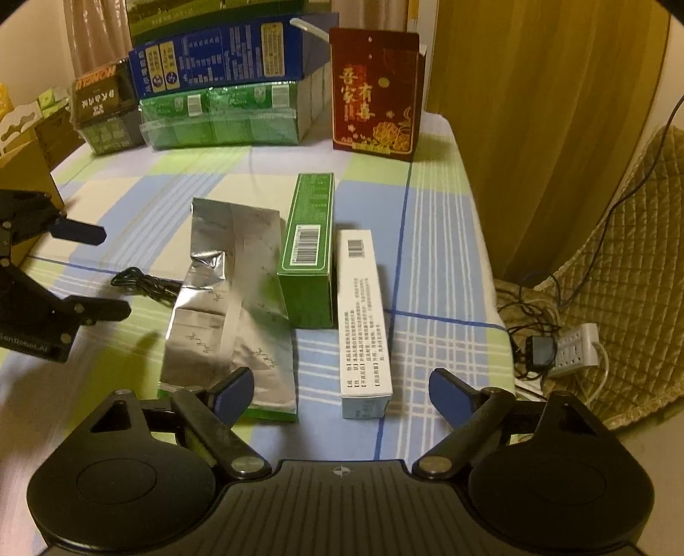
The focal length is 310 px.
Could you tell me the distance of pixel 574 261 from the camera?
1.941 feet

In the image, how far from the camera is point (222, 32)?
0.909ft

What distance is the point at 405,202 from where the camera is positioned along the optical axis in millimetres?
318

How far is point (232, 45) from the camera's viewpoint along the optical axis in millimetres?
293

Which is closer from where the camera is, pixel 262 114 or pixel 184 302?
pixel 184 302

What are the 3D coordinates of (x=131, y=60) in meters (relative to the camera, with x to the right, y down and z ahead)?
(-0.315, -0.356, 0.301)

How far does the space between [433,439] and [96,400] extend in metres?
0.24

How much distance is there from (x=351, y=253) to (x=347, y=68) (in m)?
0.24

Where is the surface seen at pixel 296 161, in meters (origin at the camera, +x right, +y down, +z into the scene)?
(-0.056, -0.170, 0.375)

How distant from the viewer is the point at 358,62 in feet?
0.92

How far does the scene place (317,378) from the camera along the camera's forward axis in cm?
20.2

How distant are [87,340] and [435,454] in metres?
0.28

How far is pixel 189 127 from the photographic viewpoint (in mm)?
385

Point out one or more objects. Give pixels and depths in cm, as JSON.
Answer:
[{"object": "stiff white box", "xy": [364, 317], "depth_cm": 18.5}]

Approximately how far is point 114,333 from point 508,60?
0.68m

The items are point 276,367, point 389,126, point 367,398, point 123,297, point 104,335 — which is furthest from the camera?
point 389,126

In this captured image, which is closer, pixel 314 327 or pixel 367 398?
pixel 367 398

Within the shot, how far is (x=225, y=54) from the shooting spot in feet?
0.99
